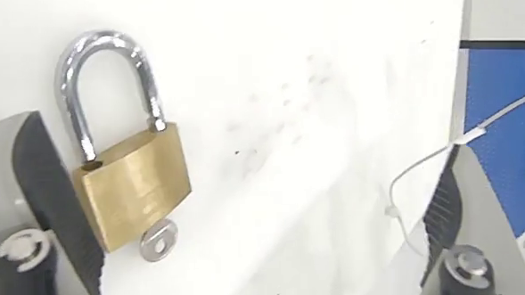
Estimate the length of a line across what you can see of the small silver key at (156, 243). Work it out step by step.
True size ~ 2.0 cm
Edge pixels: (142, 255), (176, 227)
Size in pixels = sqrt((176 - 142)**2 + (255 - 227)**2) = 44 px
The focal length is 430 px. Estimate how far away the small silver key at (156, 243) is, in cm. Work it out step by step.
Depth = focal length * true size / size in pixels = 430 * 2.0 / 44 = 19.5 cm
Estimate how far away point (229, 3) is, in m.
0.206
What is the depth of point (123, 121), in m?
0.169
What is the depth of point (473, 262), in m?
0.086
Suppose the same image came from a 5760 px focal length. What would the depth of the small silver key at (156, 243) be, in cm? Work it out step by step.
Depth = focal length * true size / size in pixels = 5760 * 2.0 / 44 = 261.8 cm
